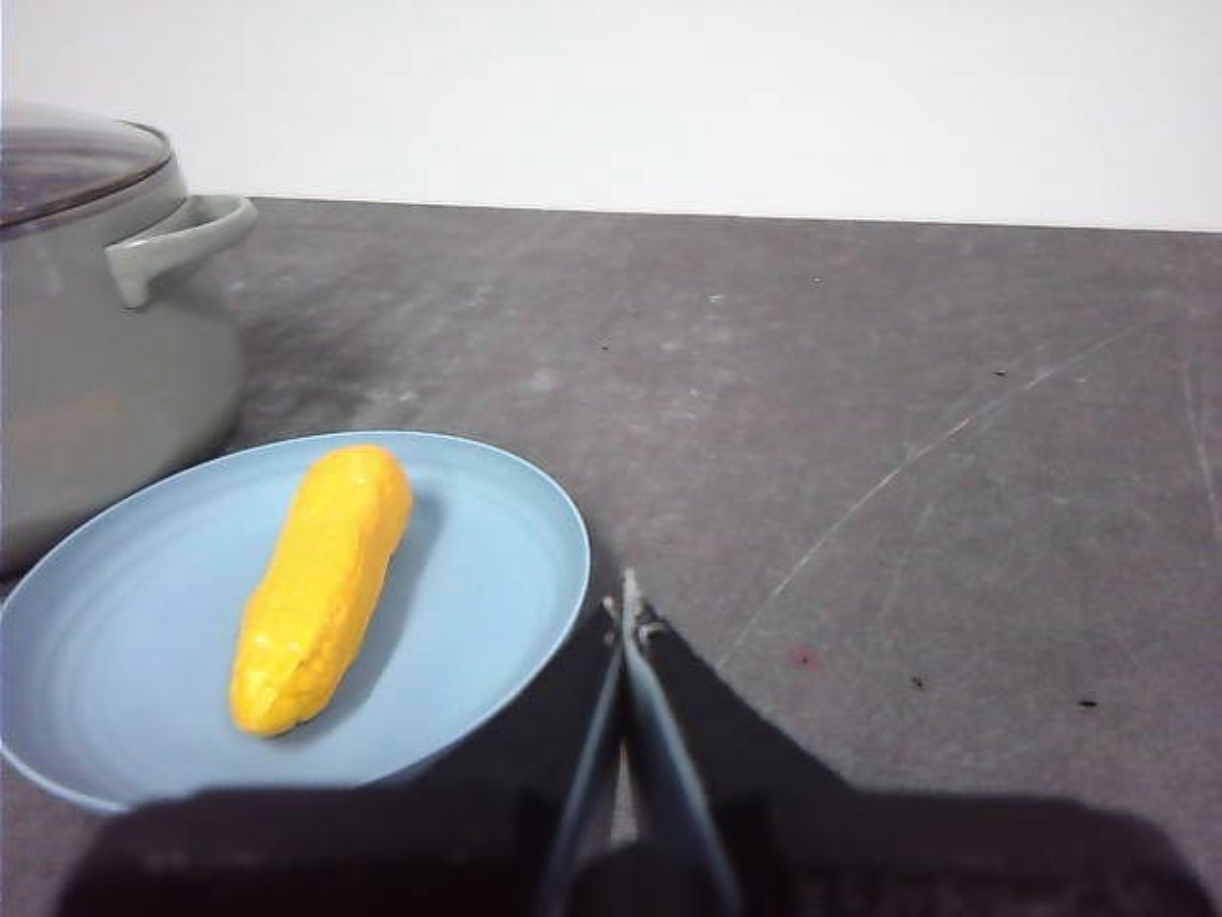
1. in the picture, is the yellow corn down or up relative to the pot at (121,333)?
Down
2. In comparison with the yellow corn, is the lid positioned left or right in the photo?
Left
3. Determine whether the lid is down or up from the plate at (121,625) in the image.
Up
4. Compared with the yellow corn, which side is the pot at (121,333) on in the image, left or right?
Left
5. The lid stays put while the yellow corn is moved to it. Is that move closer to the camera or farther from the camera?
Farther
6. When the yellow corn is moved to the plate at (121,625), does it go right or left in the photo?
Left
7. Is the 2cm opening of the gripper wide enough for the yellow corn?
No
